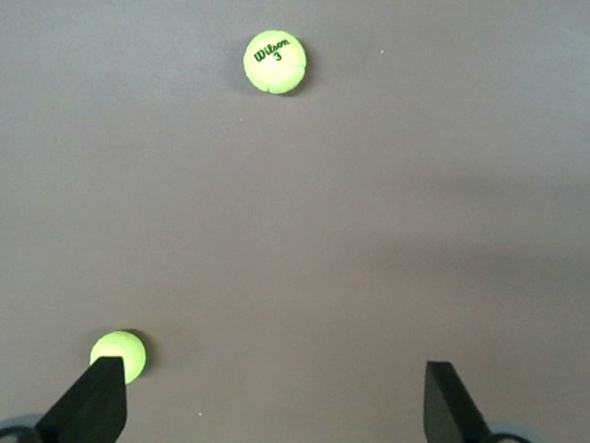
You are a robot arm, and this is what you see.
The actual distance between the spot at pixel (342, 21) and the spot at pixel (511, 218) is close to 12.3 in.
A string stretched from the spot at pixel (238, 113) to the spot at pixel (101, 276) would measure 11.0 in.
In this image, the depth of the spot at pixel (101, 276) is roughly 26.6 in.
